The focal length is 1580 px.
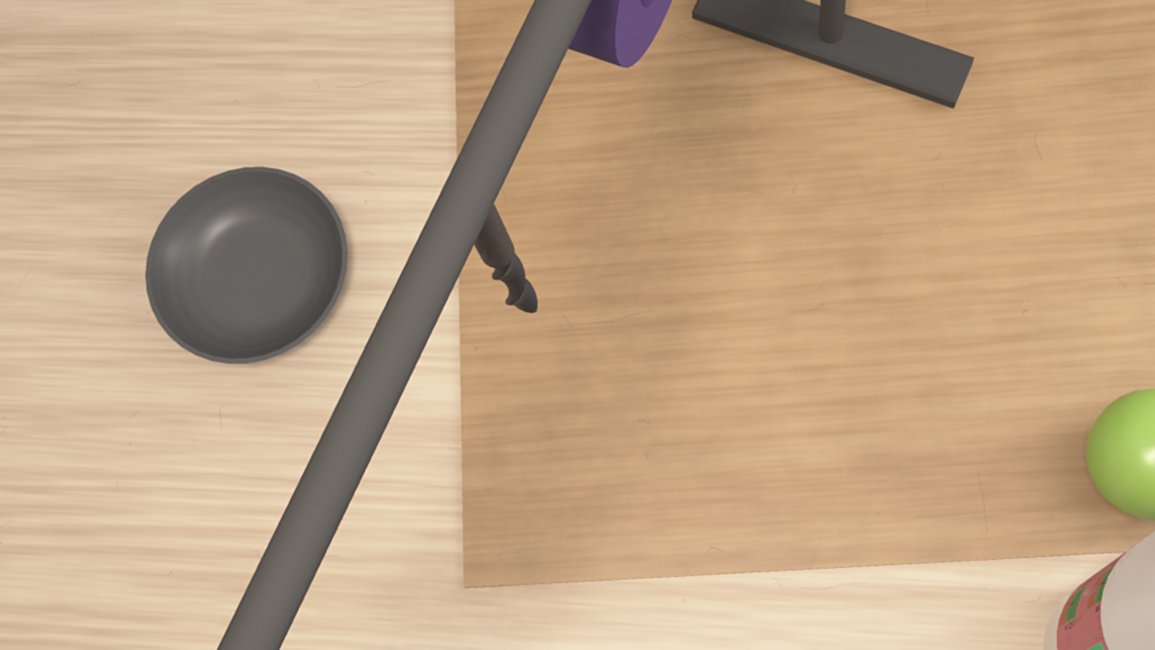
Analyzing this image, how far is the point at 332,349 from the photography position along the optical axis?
0.90m

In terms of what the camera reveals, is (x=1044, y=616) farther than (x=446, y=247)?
Yes

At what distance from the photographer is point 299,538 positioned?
1.268 ft

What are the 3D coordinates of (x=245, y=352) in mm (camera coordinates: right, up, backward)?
(-186, -15, -890)

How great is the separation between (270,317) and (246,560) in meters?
0.14

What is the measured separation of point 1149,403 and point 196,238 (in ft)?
1.74

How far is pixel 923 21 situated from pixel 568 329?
0.892ft

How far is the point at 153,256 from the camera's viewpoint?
0.91 m

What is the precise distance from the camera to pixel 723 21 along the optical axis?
3.008ft

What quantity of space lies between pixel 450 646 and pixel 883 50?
0.41 metres

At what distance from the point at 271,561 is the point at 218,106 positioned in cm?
61.5

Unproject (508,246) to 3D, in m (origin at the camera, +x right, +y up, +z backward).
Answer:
(-0.020, 0.023, -0.461)

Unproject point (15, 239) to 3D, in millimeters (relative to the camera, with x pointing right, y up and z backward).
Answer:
(-335, 51, -945)

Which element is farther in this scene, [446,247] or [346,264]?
[346,264]

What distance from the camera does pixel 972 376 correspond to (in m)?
0.85

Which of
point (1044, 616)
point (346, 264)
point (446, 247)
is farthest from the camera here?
point (346, 264)

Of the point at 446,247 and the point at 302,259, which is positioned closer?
the point at 446,247

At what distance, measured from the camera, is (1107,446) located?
78.3 centimetres

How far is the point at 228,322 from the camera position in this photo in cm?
90.9

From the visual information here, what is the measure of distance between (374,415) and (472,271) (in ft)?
1.67

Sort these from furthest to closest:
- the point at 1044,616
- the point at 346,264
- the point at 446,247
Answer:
1. the point at 346,264
2. the point at 1044,616
3. the point at 446,247

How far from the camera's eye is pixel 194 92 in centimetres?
95.9

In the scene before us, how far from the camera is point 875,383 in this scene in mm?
856
